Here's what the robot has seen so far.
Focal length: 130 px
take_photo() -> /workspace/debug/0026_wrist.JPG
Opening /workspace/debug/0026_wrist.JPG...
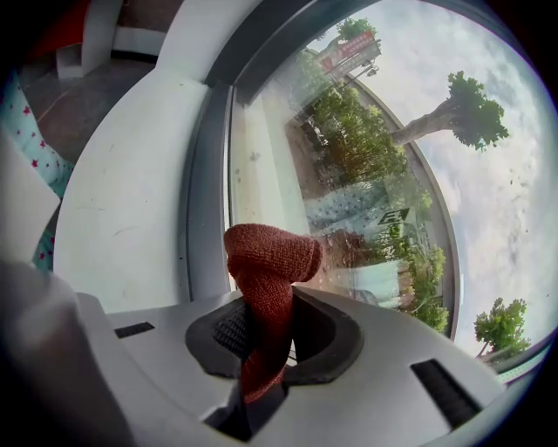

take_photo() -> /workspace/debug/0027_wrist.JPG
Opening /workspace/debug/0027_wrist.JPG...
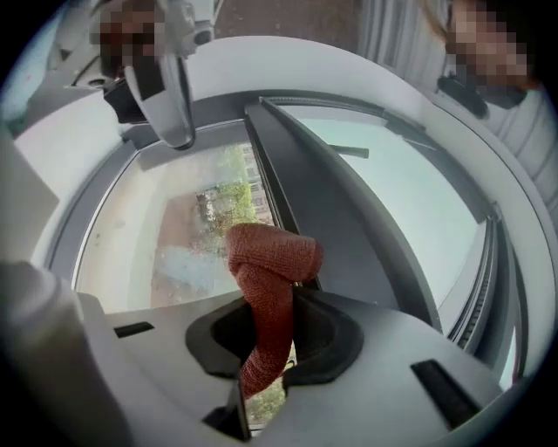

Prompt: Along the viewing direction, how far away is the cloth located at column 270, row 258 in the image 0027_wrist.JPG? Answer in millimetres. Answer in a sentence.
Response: It's 80 millimetres away.

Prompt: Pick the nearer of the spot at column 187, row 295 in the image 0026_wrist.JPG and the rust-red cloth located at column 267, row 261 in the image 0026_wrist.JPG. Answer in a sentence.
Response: Pretty sure it's the rust-red cloth located at column 267, row 261 in the image 0026_wrist.JPG.

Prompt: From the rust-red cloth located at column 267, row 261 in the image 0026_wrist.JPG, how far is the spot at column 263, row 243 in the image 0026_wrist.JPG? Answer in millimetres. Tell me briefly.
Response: Just about 12 millimetres.

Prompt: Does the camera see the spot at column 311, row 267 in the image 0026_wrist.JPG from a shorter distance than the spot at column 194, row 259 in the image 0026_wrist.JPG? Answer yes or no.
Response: Yes.

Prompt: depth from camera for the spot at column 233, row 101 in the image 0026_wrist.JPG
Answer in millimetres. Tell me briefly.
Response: Depth: 390 millimetres.

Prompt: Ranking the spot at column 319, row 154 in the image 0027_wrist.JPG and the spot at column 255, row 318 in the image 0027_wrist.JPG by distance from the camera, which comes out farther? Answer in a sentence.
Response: The farther one is the spot at column 319, row 154 in the image 0027_wrist.JPG.

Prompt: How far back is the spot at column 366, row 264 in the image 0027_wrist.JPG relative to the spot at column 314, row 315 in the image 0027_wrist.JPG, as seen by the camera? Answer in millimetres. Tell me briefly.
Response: About 38 millimetres.

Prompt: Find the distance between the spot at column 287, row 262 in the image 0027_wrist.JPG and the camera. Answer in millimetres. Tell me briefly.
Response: Depth: 80 millimetres.

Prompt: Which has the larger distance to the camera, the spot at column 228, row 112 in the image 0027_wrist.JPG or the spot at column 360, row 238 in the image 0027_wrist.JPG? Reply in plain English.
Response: Looks like the spot at column 228, row 112 in the image 0027_wrist.JPG.

